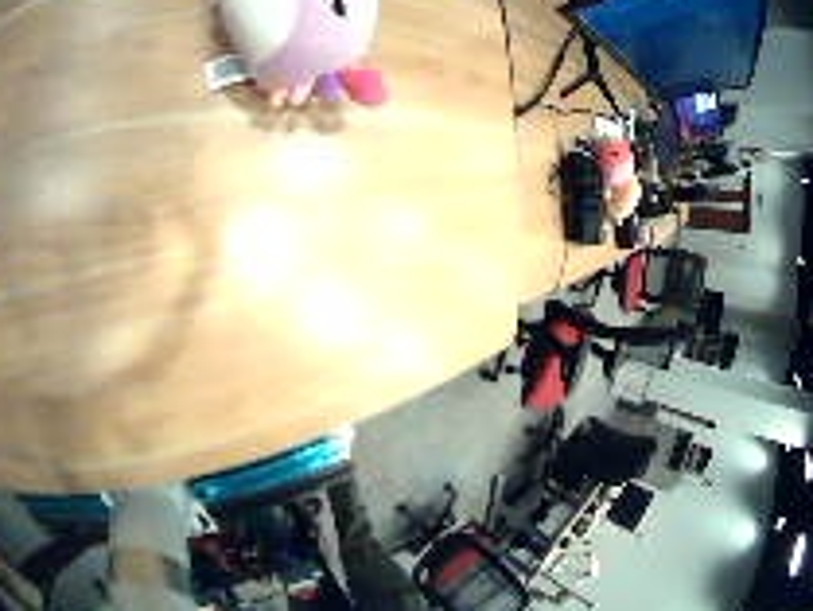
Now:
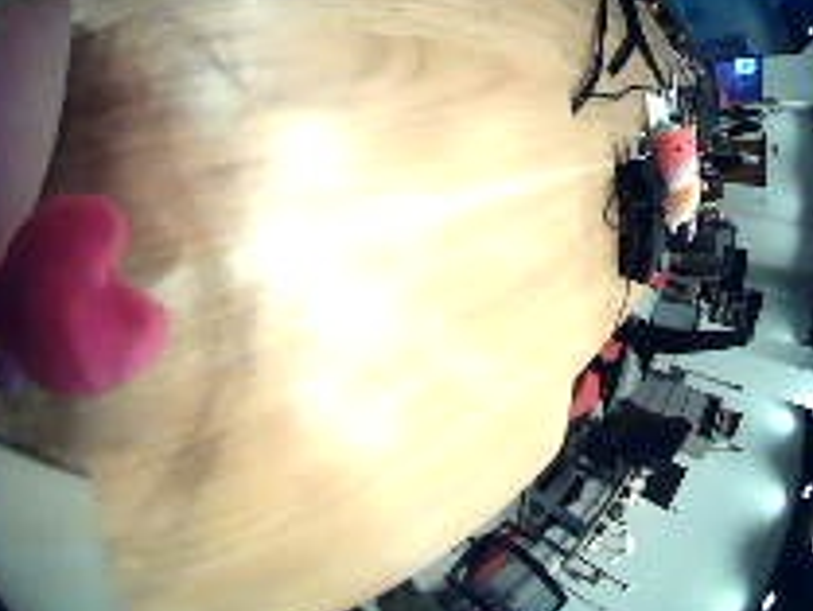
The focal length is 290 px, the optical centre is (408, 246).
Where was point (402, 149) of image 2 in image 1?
[431, 97]
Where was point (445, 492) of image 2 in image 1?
[433, 298]
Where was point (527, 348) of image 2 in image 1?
[483, 217]
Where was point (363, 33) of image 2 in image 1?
[422, 54]
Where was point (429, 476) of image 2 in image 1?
[426, 272]
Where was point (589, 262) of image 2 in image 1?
[535, 213]
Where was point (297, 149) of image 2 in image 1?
[397, 86]
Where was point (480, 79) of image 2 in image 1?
[464, 80]
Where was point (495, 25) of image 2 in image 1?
[475, 58]
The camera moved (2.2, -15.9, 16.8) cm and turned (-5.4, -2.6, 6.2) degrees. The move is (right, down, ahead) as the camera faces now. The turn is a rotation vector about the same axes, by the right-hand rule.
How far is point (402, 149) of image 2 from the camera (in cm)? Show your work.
Same point in image 1: (431, 97)
Lens distortion: too large to triangulate
Estimated depth ≈ 12.2 cm
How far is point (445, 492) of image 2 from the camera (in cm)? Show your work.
Same point in image 1: (433, 298)
Lens distortion: too large to triangulate
Estimated depth ≈ 17.5 cm
